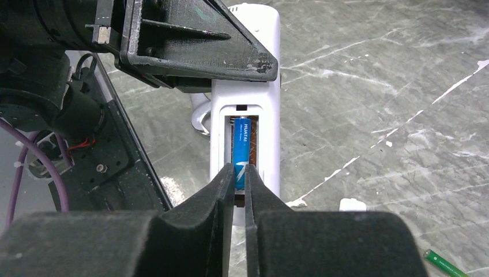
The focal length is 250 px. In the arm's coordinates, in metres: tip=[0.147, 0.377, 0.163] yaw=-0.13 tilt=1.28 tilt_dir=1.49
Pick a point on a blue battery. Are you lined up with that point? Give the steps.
Blue battery: pixel (241, 122)
Going straight down, the gripper lands at: (267, 205)
Offset right in the image ≈ 0.003 m
Offset up in the image ≈ 0.026 m
Image right, in the arm's axes = (cos(yaw), sin(yaw)) = (cos(-0.13), sin(-0.13)) = (0.992, -0.130)
Image up, in the arm's axes = (-sin(yaw), cos(yaw)) = (0.130, 0.992)
Move = offset right * image right + offset up * image up = 0.003 * (0.992, -0.130) + 0.026 * (0.130, 0.992) = (0.006, 0.025) m
Target = tip + move = (0.147, 0.377) + (0.006, 0.025) = (0.153, 0.402) m
Distance to move = sqrt(0.006^2 + 0.025^2) = 0.026 m
Lined up (within 0.02 m)? 0.026 >= 0.02, so no
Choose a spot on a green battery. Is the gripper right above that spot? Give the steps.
Green battery: pixel (445, 265)
Going straight down, the gripper lands at: (267, 205)
Offset right in the image ≈ 0.167 m
Offset up in the image ≈ -0.061 m
Image right, in the arm's axes = (cos(yaw), sin(yaw)) = (cos(-0.13), sin(-0.13)) = (0.992, -0.130)
Image up, in the arm's axes = (-sin(yaw), cos(yaw)) = (0.130, 0.992)
Move = offset right * image right + offset up * image up = 0.167 * (0.992, -0.130) + (-0.061) * (0.130, 0.992) = (0.158, -0.082) m
Target = tip + move = (0.147, 0.377) + (0.158, -0.082) = (0.305, 0.295) m
Distance to move = sqrt(0.158^2 + (-0.082)^2) = 0.178 m
Lined up (within 0.02 m)? 0.178 >= 0.02, so no
